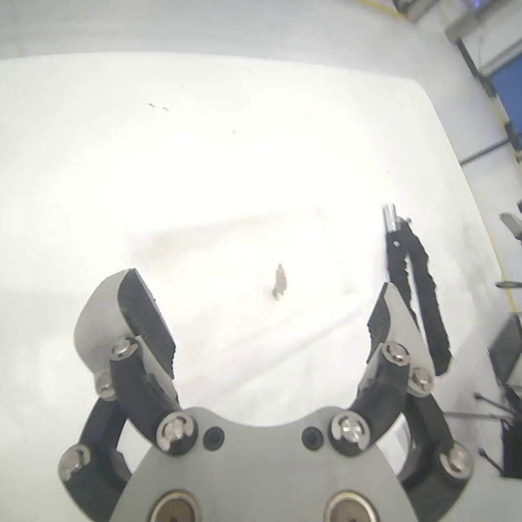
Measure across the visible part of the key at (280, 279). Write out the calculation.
Real span ≈ 3.7 cm
Edge pixels: (277, 299), (283, 268)
Span in pixels = √((283 − 277)² + (299 − 268)²) = 32 px
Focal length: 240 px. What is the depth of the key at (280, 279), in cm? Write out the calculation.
Distance from the camera = focal length × real span / span in pixels = 240 × 3.7 / 32 = 27.8 cm
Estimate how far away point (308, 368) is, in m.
0.28
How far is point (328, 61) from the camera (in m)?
1.61
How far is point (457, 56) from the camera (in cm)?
282.9
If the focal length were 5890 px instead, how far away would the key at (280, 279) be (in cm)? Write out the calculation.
Distance from the camera = focal length × real span / span in pixels = 5890 × 3.7 / 32 = 681.0 cm
